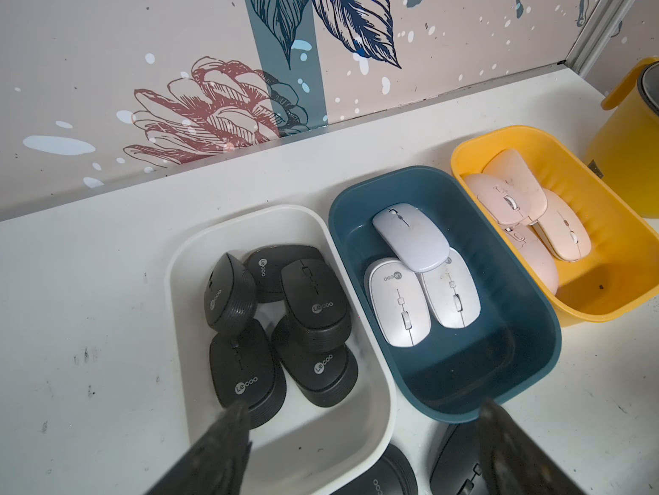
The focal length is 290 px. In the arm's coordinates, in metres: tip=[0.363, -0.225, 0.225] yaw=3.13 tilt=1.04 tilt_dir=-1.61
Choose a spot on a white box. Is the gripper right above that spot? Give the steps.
White box: at (322, 437)
Going straight down, the gripper lands at: (352, 433)
Gap right in the picture: about -0.028 m
Gap up in the picture: about -0.002 m
Picture right, in the arm's axes = (cos(yaw), sin(yaw)) = (cos(3.13), sin(3.13)) = (-1.000, 0.012)
Picture up, in the arm's axes = (-sin(yaw), cos(yaw)) = (-0.012, -1.000)
Move = gap right * picture right + gap up * picture up = -0.028 * (-1.000, 0.012) + (-0.002) * (-0.012, -1.000) = (0.028, 0.002) m
New position = tip + move = (0.363, -0.225) + (0.028, 0.002) = (0.391, -0.223) m
Length of the move = sqrt(0.028^2 + 0.002^2) = 0.028 m
Lined up (within 0.02 m)? 0.028 >= 0.02, so no
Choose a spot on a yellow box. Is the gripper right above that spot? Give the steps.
Yellow box: at (627, 273)
Going straight down, the gripper lands at: (352, 433)
Gap right in the picture: about 0.326 m
Gap up in the picture: about 0.153 m
Picture right, in the arm's axes = (cos(yaw), sin(yaw)) = (cos(3.13), sin(3.13)) = (-1.000, 0.012)
Picture up, in the arm's axes = (-sin(yaw), cos(yaw)) = (-0.012, -1.000)
Move = gap right * picture right + gap up * picture up = 0.326 * (-1.000, 0.012) + 0.153 * (-0.012, -1.000) = (-0.328, -0.149) m
New position = tip + move = (0.363, -0.225) + (-0.328, -0.149) = (0.035, -0.374) m
Length of the move = sqrt((-0.328)^2 + (-0.149)^2) = 0.360 m
Lined up (within 0.02 m)? 0.360 >= 0.02, so no
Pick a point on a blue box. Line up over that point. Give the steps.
Blue box: at (529, 353)
Going straight down, the gripper lands at: (352, 433)
Gap right in the picture: about 0.174 m
Gap up in the picture: about 0.063 m
Picture right, in the arm's axes = (cos(yaw), sin(yaw)) = (cos(3.13), sin(3.13)) = (-1.000, 0.012)
Picture up, in the arm's axes = (-sin(yaw), cos(yaw)) = (-0.012, -1.000)
Move = gap right * picture right + gap up * picture up = 0.174 * (-1.000, 0.012) + 0.063 * (-0.012, -1.000) = (-0.175, -0.061) m
New position = tip + move = (0.363, -0.225) + (-0.175, -0.061) = (0.188, -0.286) m
Length of the move = sqrt((-0.175)^2 + (-0.061)^2) = 0.185 m
Lined up to begin with (within 0.02 m)? 0.185 >= 0.02, so no
